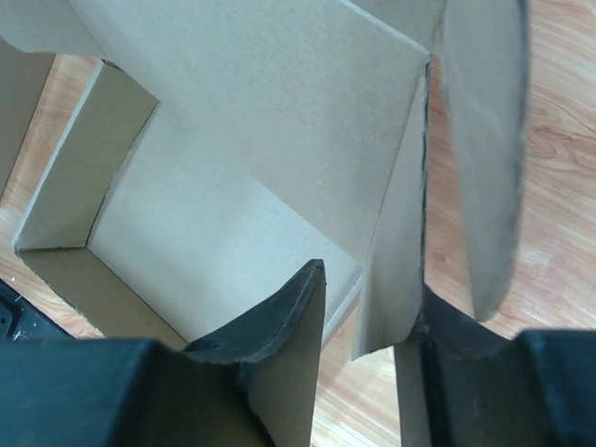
how far is the cardboard at pixel (x=6, y=72) off the gripper centerline, left or right? Roughly is fine. Reply in plain English. Answer: 319 mm to the left or so.
How far does the arm still need to advance before the fingertips are even with the cardboard at pixel (x=6, y=72)? Roughly is fine. Reply in plain English. Answer: I'd say 256 mm.
